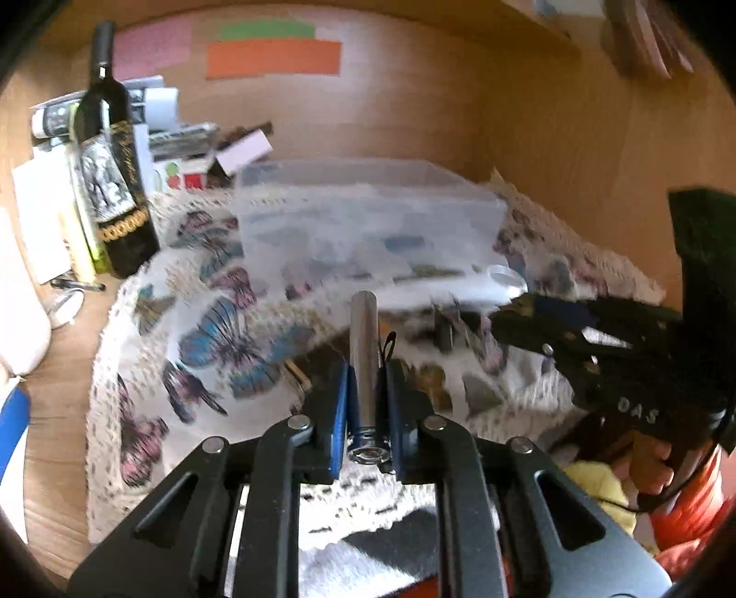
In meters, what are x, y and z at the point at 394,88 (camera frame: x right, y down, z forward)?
(0.044, -0.358, 0.387)

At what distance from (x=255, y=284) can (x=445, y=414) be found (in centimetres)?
16.9

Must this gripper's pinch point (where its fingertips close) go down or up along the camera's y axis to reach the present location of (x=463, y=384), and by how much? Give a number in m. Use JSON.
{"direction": "down", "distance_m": 0.022}

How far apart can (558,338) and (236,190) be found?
24.8cm

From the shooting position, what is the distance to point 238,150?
11.92 inches

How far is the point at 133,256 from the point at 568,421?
41.0 cm

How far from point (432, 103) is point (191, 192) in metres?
0.433

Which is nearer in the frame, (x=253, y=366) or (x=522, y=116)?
(x=253, y=366)

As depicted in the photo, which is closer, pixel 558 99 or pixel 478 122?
pixel 558 99

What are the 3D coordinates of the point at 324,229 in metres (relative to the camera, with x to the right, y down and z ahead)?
(-0.033, -0.050, 0.206)

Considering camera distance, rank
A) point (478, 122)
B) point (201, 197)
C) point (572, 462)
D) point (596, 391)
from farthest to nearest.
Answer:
point (478, 122) > point (201, 197) > point (572, 462) > point (596, 391)

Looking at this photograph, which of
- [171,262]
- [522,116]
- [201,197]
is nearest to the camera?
[171,262]

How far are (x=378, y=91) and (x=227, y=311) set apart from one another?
421 millimetres

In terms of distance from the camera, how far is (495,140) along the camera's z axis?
461mm

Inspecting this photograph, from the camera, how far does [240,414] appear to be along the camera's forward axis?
0.136 m

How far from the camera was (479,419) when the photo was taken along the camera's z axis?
148 mm

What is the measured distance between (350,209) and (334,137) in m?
0.293

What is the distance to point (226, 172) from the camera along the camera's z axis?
0.308m

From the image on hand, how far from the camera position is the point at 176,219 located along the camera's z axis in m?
0.278

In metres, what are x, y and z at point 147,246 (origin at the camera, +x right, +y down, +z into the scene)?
(-0.240, -0.055, 0.234)

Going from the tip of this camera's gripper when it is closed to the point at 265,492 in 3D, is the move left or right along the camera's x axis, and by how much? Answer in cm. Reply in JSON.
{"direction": "left", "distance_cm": 2.2}

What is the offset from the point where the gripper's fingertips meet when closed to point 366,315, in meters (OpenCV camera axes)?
(-0.001, -0.026, 0.011)

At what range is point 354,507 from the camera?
4.11 inches

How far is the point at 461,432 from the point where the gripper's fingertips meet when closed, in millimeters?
66

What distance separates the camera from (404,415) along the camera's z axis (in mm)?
81

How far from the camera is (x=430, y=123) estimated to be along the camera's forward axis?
1.483ft

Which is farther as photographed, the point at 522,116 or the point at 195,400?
the point at 522,116
